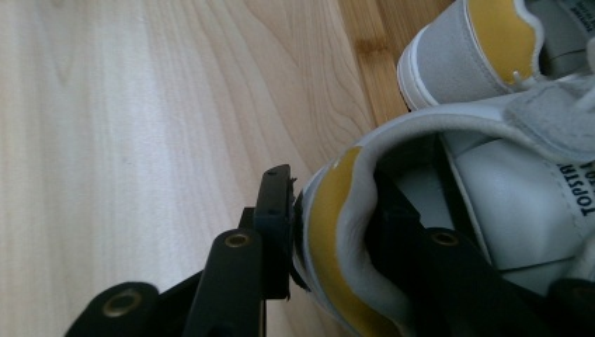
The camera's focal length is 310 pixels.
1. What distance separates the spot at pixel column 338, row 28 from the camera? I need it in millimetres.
192
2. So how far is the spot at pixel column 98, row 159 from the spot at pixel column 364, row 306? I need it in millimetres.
161
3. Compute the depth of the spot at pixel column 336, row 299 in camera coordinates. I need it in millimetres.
75
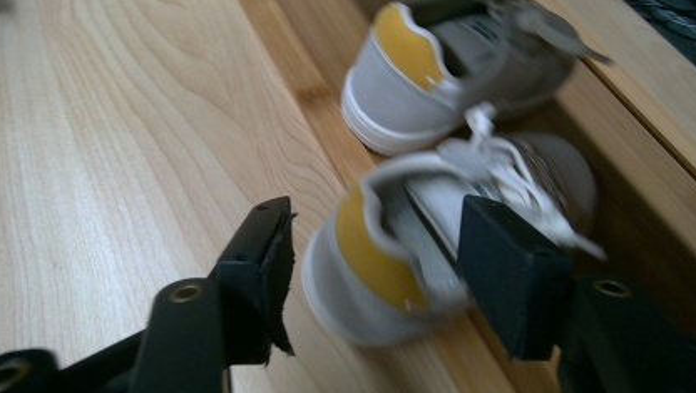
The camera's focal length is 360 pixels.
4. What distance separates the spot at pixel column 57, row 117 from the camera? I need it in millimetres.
201
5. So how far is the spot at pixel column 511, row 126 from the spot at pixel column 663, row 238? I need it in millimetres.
109
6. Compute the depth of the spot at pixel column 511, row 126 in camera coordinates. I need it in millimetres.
234
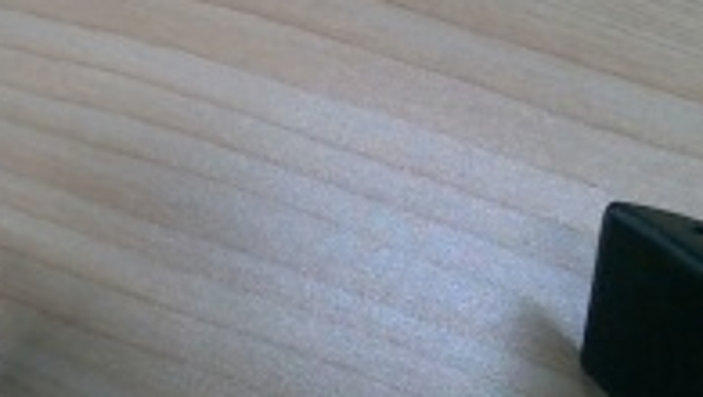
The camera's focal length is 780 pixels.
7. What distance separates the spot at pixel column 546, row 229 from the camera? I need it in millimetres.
122
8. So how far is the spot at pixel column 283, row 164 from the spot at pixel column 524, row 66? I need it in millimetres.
45
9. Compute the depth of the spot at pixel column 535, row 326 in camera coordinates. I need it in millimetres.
114
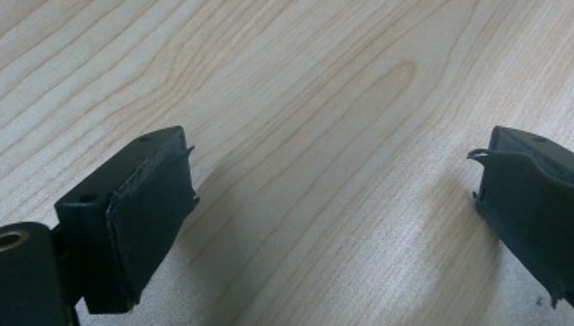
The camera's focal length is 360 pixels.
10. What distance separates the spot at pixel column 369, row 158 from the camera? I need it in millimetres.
106
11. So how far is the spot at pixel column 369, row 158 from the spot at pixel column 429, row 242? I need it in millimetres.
29
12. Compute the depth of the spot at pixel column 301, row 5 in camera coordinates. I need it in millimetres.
129
